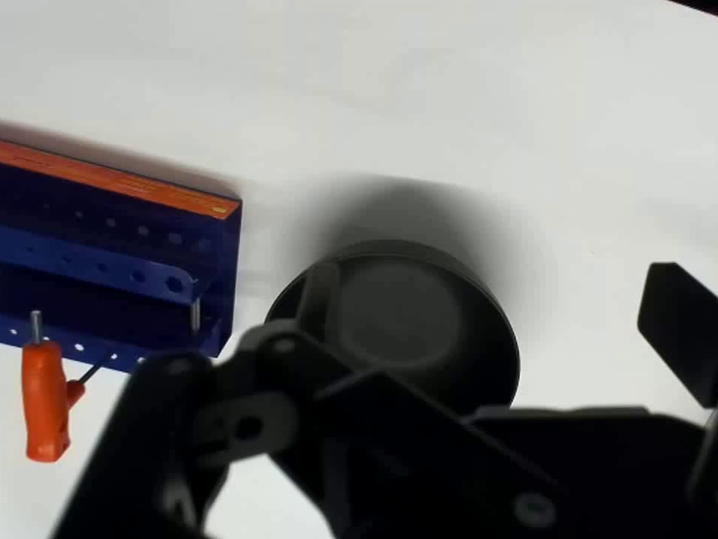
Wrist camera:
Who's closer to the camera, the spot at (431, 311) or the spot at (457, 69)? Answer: the spot at (457, 69)
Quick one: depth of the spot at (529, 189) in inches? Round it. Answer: ~13 inches
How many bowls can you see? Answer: There is one bowl.
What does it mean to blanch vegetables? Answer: Boil them briefly, then cool them in ice water.
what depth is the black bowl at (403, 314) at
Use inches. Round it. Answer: ~16 inches
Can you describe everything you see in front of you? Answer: A round black bowl sits on a white surface, partly hidden behind my dark gripper. To the left is a dark blue rack with rows of holes and an orange strip along its top edge. A small orange object with a metal tip is at the rack's lower edge.
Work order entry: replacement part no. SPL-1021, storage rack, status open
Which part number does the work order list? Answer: SPL-1021
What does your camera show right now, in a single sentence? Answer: My black gripper is over a dark round bowl on a white surface, with a blue perforated rack and an orange-handled item on the left.
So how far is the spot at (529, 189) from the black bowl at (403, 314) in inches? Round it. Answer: ~5 inches
